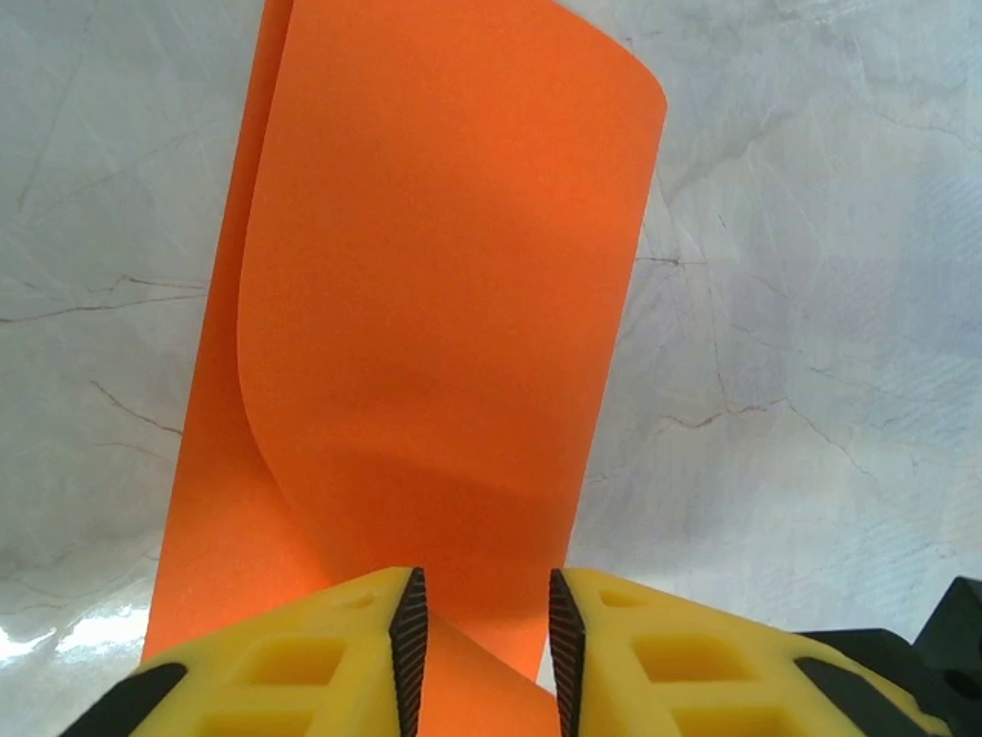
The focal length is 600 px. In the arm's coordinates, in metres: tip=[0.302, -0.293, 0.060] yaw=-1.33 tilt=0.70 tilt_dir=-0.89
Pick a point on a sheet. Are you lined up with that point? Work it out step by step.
Sheet: pixel (445, 307)
Going straight down, the gripper lands at: (366, 514)
Offset right in the image ≈ 0.020 m
Offset up in the image ≈ 0.043 m
Image right, in the arm's axes = (cos(yaw), sin(yaw)) = (cos(-1.33), sin(-1.33)) = (0.238, -0.971)
Image up, in the arm's axes = (-sin(yaw), cos(yaw)) = (0.971, 0.238)
Move = offset right × image right + offset up × image up = 0.020 × (0.238, -0.971) + 0.043 × (0.971, 0.238) = (0.047, -0.009) m
New position = tip + move = (0.302, -0.293) + (0.047, -0.009) = (0.349, -0.302) m
Length of the move = √(0.047² + (-0.009)²) = 0.048 m
Lined up (within 0.02 m)? 0.048 ≥ 0.02, so no
